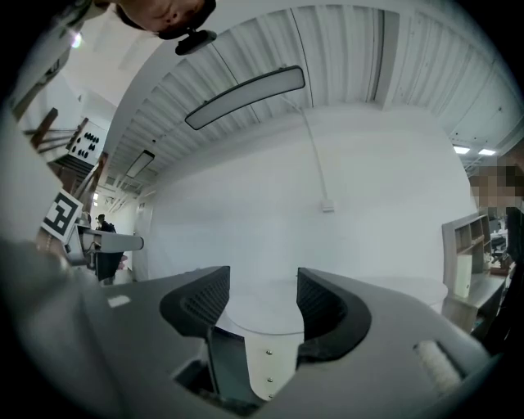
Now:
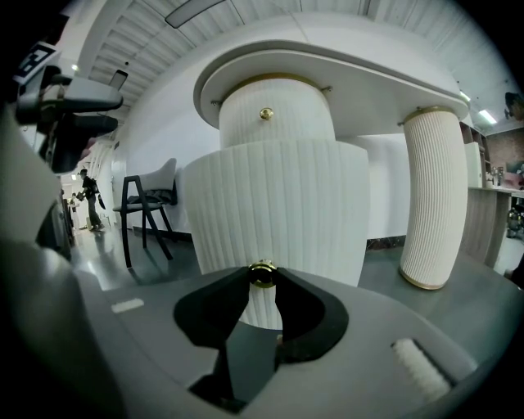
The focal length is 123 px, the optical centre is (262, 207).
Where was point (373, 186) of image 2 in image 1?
[365, 245]
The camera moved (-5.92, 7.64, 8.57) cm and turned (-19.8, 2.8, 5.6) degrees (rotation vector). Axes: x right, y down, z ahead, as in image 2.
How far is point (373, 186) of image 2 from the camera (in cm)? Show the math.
Match in image 1: (365, 245)
Lens distortion: too large to triangulate
Depth: about 60.5 cm
